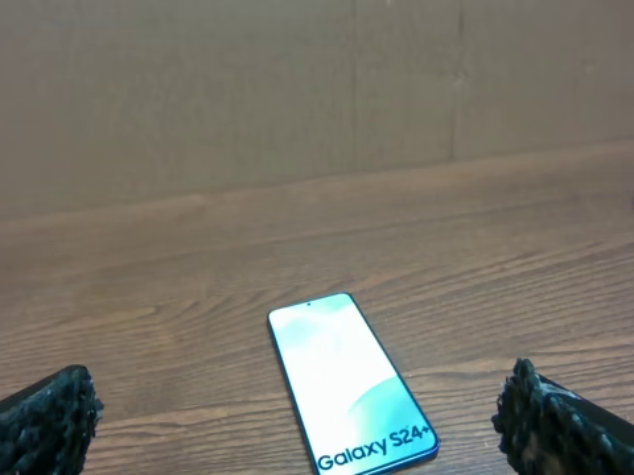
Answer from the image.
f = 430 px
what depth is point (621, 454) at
2.5 in
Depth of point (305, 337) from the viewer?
13.0 in
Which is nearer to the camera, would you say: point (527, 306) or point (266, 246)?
Point (527, 306)
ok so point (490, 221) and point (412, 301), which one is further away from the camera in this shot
Point (490, 221)
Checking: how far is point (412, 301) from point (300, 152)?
11.7 in
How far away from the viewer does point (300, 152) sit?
23.2 in
